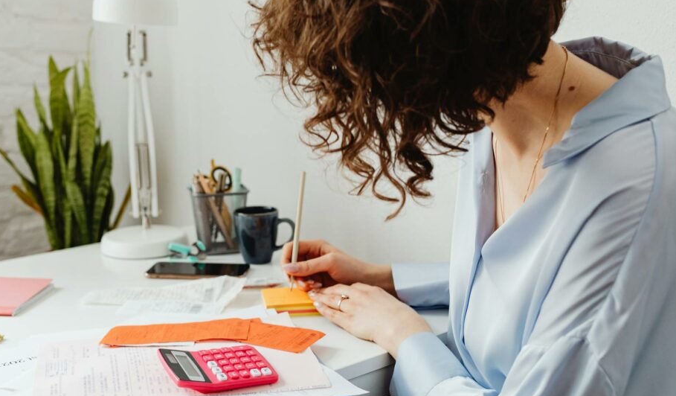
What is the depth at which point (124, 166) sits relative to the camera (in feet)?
6.48

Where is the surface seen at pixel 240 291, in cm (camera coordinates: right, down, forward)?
(-17, 16, 116)

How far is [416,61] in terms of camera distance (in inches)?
25.7

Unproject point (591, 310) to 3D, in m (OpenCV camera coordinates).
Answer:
(0.24, 0.11, 0.65)

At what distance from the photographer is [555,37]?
1146mm

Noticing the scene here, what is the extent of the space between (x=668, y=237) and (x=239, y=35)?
116cm

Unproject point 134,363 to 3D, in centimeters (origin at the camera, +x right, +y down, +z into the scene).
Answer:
(-25, 20, 82)

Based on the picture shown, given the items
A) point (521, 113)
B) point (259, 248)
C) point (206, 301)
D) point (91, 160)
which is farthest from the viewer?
point (91, 160)

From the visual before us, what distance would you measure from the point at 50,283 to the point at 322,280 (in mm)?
470

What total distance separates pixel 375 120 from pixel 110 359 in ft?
1.44

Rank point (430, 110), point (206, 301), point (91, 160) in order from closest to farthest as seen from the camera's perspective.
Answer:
point (430, 110)
point (206, 301)
point (91, 160)

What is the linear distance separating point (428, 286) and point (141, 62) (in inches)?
32.5

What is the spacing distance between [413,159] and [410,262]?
57 centimetres

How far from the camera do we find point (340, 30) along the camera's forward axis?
2.10 feet

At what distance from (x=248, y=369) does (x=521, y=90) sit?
0.45m

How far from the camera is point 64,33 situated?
191 cm

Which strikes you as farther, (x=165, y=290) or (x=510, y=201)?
(x=165, y=290)

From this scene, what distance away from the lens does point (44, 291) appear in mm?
1134

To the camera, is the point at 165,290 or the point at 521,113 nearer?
the point at 521,113

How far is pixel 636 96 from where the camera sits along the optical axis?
718 mm

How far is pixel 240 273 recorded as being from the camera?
4.14 feet

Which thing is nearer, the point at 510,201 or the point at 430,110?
the point at 430,110

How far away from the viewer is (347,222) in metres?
1.50
